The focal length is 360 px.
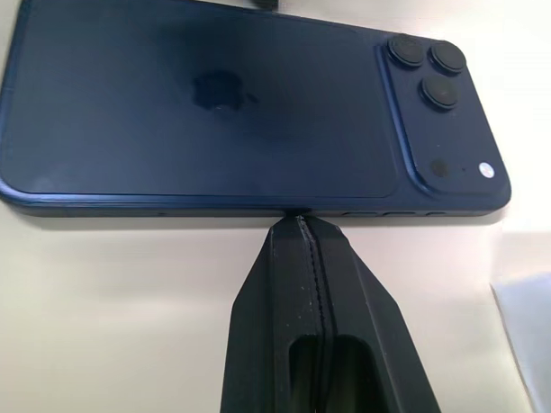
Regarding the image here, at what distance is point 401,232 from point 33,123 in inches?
4.29

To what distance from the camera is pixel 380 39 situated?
0.132 m

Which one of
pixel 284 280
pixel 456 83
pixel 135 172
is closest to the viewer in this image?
pixel 284 280

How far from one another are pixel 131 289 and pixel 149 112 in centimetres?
4.8

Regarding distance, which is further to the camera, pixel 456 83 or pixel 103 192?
pixel 456 83

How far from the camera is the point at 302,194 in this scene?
3.89 inches

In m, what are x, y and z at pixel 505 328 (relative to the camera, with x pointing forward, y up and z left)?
(0.115, -0.039, -0.074)

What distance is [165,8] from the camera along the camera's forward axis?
0.109 metres

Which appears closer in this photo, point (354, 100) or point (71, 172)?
point (71, 172)

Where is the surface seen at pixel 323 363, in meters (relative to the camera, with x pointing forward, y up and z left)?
(0.059, -0.026, -0.008)

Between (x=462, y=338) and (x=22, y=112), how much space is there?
13.9cm

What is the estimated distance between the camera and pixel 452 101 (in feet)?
0.421

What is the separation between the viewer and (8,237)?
87 millimetres

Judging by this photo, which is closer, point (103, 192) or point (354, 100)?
point (103, 192)

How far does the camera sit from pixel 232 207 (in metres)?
0.093

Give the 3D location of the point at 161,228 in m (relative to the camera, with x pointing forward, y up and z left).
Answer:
(0.094, -0.006, 0.030)

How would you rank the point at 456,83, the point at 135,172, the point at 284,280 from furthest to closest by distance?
the point at 456,83
the point at 135,172
the point at 284,280

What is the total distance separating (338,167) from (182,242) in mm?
50

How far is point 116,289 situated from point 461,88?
0.452 ft

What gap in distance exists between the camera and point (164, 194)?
89 mm

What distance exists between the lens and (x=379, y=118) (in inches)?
4.67

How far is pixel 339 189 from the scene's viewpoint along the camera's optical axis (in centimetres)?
10.3

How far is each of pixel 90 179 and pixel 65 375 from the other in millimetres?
47
